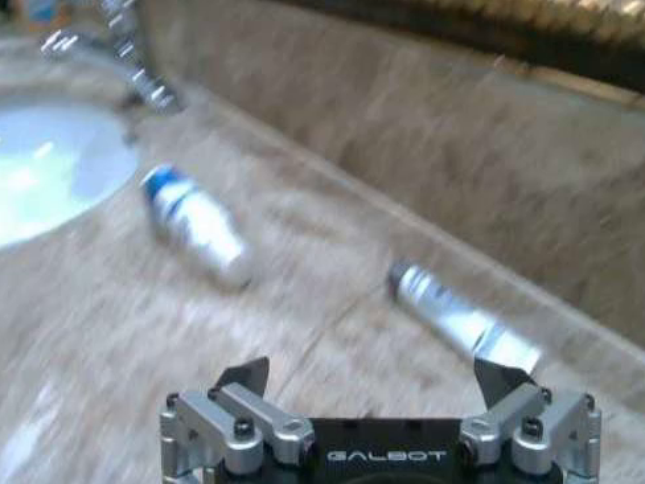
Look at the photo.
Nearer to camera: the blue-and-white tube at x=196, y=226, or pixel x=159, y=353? pixel x=159, y=353
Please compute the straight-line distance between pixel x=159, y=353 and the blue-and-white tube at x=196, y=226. 0.089m
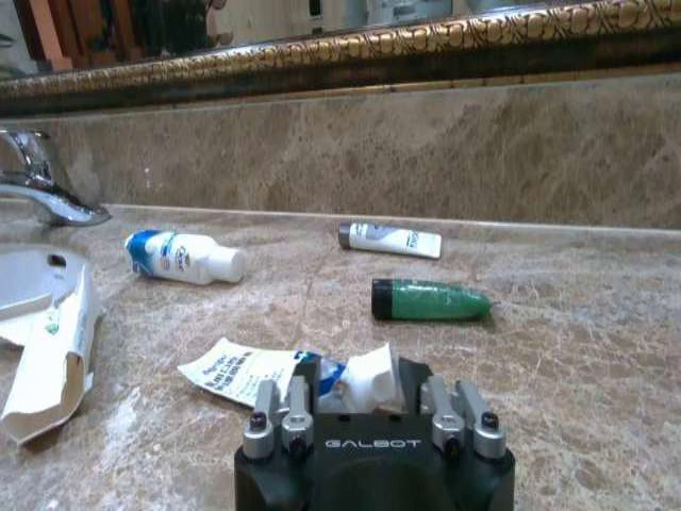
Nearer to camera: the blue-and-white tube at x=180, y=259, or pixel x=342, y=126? the blue-and-white tube at x=180, y=259
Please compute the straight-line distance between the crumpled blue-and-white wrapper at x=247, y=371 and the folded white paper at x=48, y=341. 0.162m
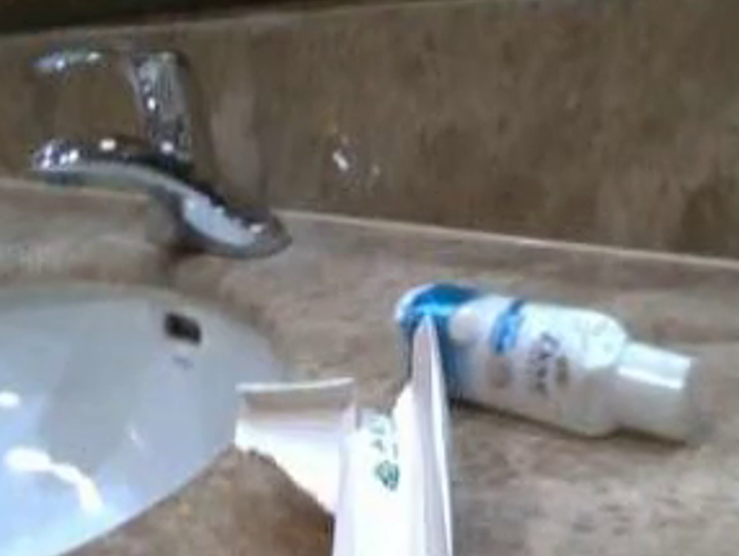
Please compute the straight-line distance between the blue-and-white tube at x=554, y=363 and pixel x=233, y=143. 0.451m
